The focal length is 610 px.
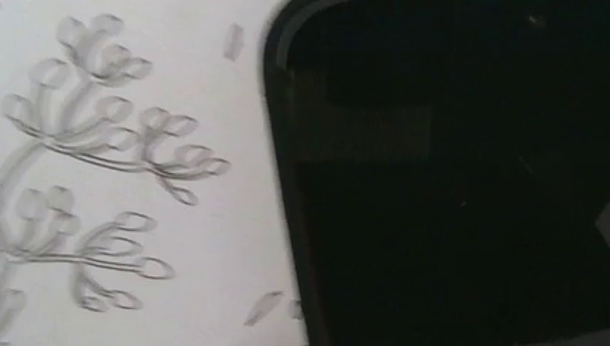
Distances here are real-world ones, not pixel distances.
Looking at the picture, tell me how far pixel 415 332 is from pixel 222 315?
37 mm

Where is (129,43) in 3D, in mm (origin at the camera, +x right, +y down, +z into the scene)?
(-29, -22, 112)

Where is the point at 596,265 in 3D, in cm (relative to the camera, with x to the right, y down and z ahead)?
(5.6, 1.8, 10.9)

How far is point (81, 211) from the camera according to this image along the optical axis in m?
0.119

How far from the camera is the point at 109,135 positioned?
4.55 inches

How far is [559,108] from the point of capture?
103 mm

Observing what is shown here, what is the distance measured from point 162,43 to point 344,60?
0.031 m

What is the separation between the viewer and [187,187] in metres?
0.117

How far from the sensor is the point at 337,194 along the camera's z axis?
0.110 m

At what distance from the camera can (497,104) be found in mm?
104

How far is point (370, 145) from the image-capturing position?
0.108 metres

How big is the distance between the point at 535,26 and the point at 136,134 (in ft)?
0.237

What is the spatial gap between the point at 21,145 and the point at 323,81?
0.176 ft

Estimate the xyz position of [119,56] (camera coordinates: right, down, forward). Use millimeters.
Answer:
(-30, -19, 112)

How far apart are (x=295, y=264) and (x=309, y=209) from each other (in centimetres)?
1.2

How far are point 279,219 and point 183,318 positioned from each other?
0.090 feet

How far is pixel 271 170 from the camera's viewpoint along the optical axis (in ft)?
0.376

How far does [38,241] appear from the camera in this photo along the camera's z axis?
121mm
